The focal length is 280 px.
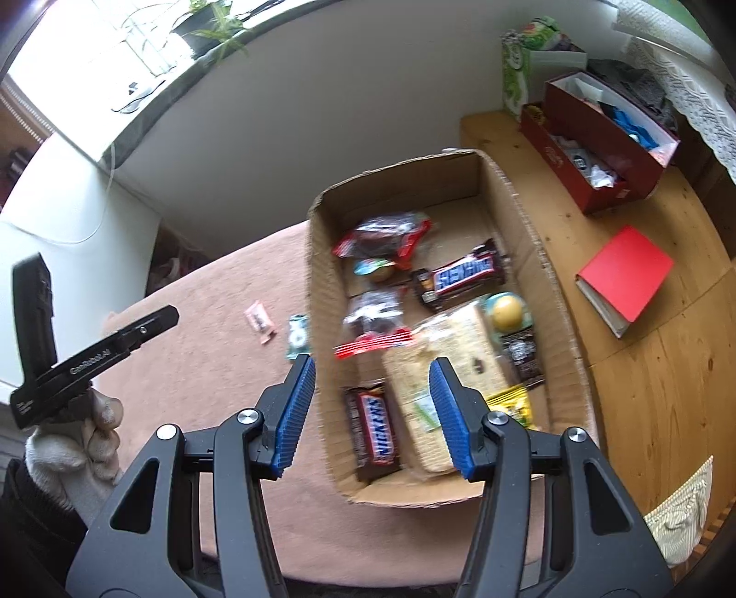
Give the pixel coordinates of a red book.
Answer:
(630, 272)

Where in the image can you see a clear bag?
[375,313]

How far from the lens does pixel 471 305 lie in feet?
0.658

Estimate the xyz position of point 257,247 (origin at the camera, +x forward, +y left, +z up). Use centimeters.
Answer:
(34.0, 14.3, 5.5)

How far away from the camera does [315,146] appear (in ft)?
2.227

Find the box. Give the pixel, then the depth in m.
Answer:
(520, 221), 0.192 m

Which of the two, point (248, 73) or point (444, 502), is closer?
point (444, 502)

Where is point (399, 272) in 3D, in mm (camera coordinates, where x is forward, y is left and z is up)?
(258, -27, 17)

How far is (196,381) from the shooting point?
0.981 feet

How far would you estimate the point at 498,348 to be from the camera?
188 mm

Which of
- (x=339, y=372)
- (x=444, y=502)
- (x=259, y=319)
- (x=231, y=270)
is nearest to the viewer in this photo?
(x=444, y=502)

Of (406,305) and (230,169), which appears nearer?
(406,305)

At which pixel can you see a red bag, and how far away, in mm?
[382,235], 240 mm

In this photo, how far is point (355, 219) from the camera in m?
0.289

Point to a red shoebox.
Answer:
(596, 148)

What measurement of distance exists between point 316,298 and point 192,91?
0.612 metres

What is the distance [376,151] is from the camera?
2.418 feet

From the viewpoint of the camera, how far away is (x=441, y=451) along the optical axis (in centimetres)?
16.9

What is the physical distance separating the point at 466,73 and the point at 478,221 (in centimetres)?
56.7

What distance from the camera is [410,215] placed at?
0.247m

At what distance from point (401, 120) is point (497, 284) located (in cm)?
62.1

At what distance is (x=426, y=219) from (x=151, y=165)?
0.773 m

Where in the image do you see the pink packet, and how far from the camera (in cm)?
(260, 320), 29.7 cm
